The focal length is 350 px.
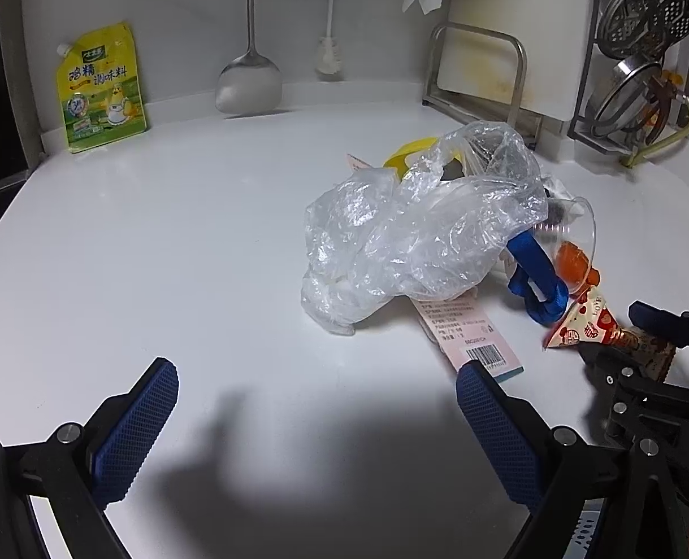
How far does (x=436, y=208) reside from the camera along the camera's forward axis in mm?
150

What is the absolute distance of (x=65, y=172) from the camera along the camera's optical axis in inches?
12.55

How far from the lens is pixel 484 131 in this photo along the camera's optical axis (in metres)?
0.149

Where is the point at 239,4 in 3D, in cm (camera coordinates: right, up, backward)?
(-14.2, 39.3, -36.2)

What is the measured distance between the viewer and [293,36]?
1.413 ft

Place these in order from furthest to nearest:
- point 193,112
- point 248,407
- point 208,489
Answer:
point 193,112
point 248,407
point 208,489

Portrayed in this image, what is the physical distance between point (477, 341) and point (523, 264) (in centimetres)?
4.8

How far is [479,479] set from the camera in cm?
13.0

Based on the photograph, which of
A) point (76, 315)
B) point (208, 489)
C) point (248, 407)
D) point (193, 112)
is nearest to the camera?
point (208, 489)

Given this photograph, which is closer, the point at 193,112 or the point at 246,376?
the point at 246,376

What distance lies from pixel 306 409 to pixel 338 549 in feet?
0.222

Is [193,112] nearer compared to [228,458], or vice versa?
[228,458]

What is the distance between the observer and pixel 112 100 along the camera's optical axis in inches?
14.09

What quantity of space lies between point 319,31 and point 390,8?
0.443 ft

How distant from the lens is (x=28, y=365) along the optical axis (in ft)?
0.452

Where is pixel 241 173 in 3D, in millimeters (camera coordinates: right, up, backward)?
(-101, 105, -319)

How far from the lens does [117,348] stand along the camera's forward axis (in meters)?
0.161

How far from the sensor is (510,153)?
5.40 inches

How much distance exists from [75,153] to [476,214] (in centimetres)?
51.8

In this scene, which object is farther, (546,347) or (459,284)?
(546,347)

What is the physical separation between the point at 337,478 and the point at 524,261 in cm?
14.0

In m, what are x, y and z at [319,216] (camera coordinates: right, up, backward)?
(-0.012, 0.031, -0.169)

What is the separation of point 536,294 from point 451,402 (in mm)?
83
